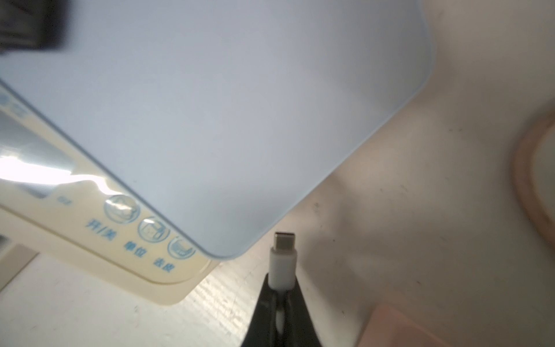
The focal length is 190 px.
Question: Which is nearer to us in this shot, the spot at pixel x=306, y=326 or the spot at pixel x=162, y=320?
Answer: the spot at pixel x=306, y=326

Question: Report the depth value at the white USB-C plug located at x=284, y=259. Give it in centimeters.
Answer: 7.6 cm

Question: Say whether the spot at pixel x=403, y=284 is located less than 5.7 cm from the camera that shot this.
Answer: nope

